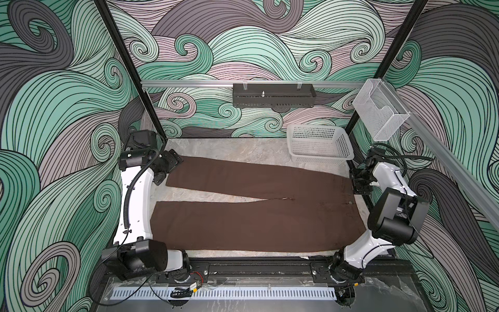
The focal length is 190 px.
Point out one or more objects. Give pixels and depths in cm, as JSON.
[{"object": "white plastic laundry basket", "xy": [307, 144], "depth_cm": 121.6}]
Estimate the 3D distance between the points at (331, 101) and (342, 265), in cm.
83.2
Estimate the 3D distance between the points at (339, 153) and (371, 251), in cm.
68.4
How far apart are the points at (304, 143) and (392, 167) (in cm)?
62.0
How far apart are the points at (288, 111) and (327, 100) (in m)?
0.224
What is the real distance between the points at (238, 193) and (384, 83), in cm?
88.4
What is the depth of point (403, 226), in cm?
47.3
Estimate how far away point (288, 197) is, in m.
0.960
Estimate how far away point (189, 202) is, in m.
0.945
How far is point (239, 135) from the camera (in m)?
1.281
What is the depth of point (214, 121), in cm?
120.8
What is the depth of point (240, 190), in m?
0.994
